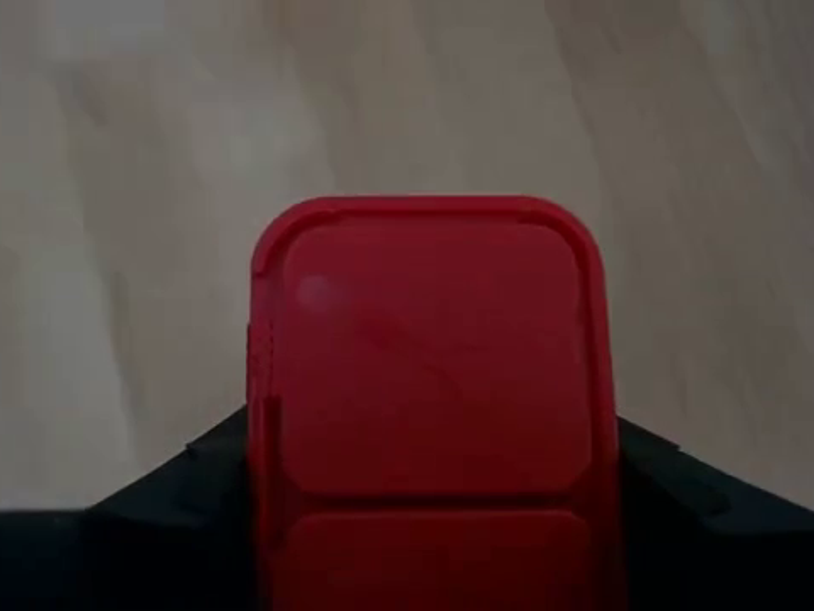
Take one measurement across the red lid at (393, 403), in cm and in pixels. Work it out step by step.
Physical size ~ 4.6 cm
Edges: (250, 403), (611, 403)
Apparent size = 611 - 250 = 361 px
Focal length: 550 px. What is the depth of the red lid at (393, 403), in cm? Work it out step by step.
Depth = focal length * physical size / apparent size = 550 * 4.6 / 361 = 7.0 cm
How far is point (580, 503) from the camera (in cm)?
6.9
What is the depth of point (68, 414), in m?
0.186
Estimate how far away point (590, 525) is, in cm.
6.8
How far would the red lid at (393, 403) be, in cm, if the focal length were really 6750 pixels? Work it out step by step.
Depth = focal length * physical size / apparent size = 6750 * 4.6 / 361 = 86.0 cm
